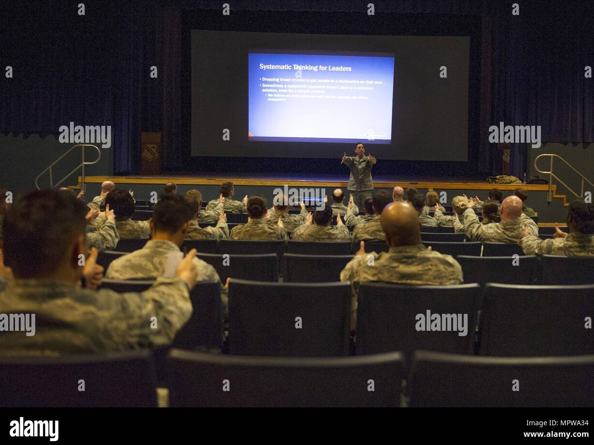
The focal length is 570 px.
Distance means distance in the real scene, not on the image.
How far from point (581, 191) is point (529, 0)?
14.1ft

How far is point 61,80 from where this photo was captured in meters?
12.1

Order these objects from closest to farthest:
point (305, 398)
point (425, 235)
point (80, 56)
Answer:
point (305, 398) < point (425, 235) < point (80, 56)

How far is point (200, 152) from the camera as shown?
42.1 ft

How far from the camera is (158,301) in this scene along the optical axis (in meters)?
1.72

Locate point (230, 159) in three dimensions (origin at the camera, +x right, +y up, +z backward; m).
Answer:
(-1.54, 1.45, -13.21)

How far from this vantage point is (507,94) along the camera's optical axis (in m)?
13.2

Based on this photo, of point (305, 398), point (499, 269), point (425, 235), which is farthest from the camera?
point (425, 235)

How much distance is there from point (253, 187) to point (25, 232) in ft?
29.4

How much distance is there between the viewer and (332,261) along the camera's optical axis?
3557 millimetres

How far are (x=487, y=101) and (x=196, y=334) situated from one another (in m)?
12.3

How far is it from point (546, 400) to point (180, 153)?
1267 centimetres

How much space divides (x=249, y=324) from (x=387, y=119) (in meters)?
10.5

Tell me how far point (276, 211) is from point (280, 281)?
1707 millimetres

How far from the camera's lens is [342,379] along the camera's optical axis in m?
1.39

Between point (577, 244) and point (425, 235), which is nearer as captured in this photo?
point (577, 244)

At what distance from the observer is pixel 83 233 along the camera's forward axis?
1611mm

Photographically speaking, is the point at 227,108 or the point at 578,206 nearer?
the point at 578,206

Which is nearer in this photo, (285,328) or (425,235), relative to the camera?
(285,328)

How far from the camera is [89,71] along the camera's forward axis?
1219 cm

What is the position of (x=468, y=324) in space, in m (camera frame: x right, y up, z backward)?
(0.78, -0.46, -2.59)

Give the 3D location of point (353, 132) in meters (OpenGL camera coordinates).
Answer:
(1.22, 1.95, -12.34)

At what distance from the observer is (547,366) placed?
1383 millimetres
